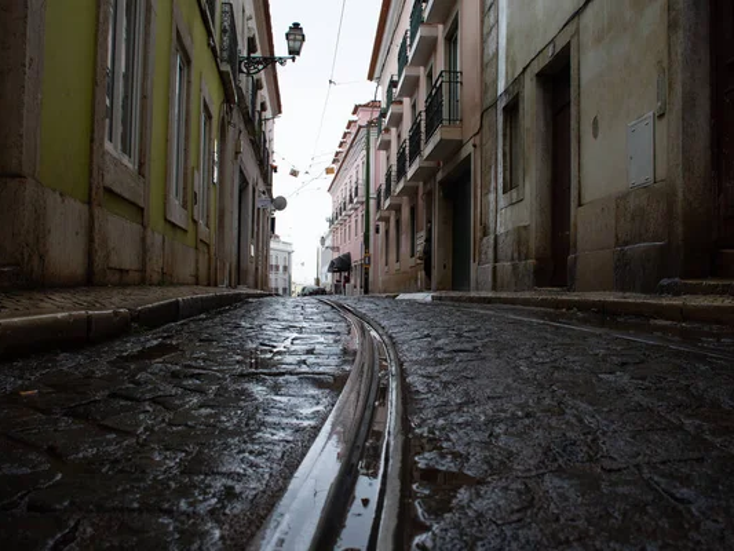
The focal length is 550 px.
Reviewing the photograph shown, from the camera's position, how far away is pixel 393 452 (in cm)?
127

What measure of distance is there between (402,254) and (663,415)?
2090cm

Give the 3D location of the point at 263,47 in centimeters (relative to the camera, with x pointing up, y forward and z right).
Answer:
(842, 2050, -381)

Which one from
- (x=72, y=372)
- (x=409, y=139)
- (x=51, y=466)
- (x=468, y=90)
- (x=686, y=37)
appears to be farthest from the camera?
(x=409, y=139)

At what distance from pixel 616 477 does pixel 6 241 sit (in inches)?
133

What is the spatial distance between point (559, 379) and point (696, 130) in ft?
15.1

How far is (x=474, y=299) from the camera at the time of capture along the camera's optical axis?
8.72 metres

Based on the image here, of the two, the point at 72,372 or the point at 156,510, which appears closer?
the point at 156,510

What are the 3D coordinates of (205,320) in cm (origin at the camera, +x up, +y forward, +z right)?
(-41, 505, -146)

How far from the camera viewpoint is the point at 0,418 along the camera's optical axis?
158cm

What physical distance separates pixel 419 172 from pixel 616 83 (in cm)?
1031

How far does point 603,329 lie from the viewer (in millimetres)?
3833

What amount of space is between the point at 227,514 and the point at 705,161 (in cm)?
605

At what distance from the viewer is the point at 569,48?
8.42m

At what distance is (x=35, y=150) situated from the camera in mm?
3448

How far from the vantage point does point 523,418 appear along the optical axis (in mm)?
1616

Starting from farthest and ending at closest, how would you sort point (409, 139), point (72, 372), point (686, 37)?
point (409, 139) > point (686, 37) > point (72, 372)

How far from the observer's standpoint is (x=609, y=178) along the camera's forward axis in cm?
707

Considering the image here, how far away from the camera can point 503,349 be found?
9.98 ft

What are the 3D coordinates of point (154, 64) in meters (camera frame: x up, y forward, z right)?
(2.42, 6.36, -2.42)

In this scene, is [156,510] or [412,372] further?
[412,372]

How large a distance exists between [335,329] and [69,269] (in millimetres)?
1975

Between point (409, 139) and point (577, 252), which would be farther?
point (409, 139)
